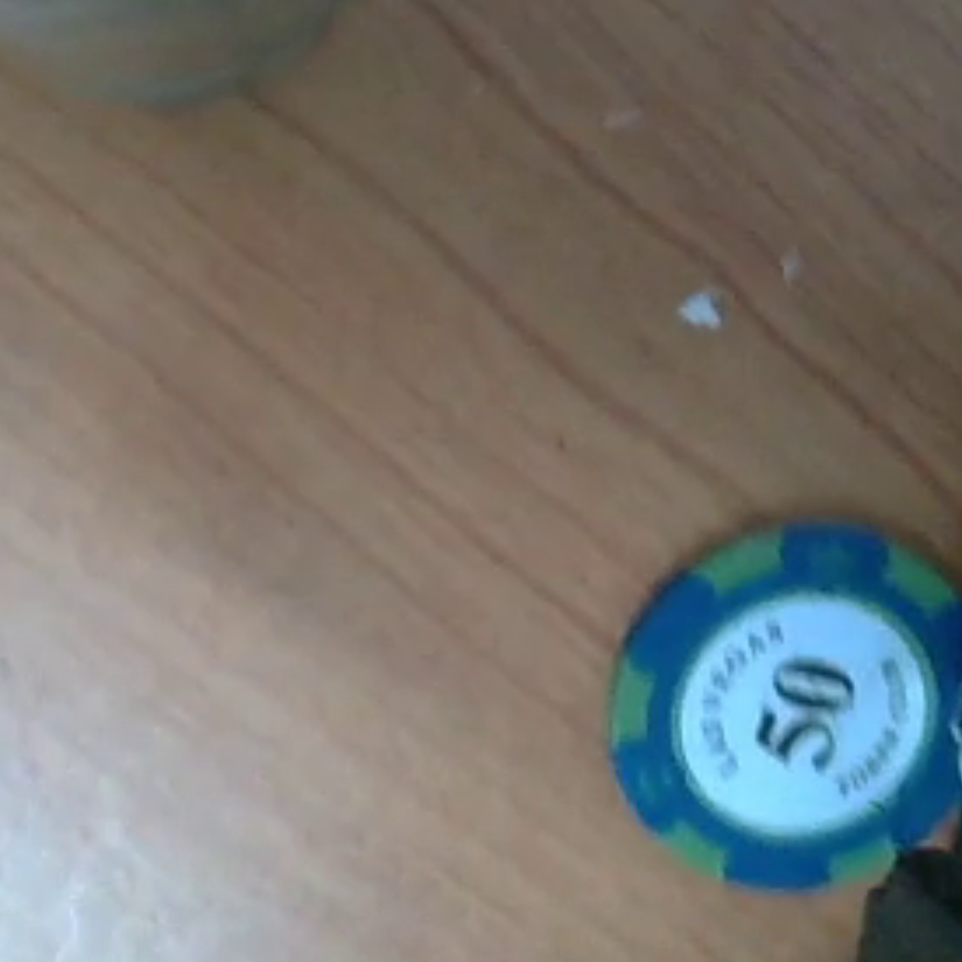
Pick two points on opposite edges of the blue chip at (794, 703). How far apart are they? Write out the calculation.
Real size: about 3.9 cm
Opposite edges: (757, 887), (831, 527)
Apparent size = sqrt((831 - 757)^2 + (887 - 527)^2) = 368 px
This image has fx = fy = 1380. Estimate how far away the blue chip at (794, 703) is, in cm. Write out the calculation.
Distance = focal length * real size / apparent size = 1380 * 3.9 / 368 = 14.6 cm
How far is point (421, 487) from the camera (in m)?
0.14
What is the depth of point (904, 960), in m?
0.08
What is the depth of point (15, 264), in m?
0.13
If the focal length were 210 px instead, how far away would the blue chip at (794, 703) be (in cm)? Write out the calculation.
Distance = focal length * real size / apparent size = 210 * 3.9 / 368 = 2.2 cm
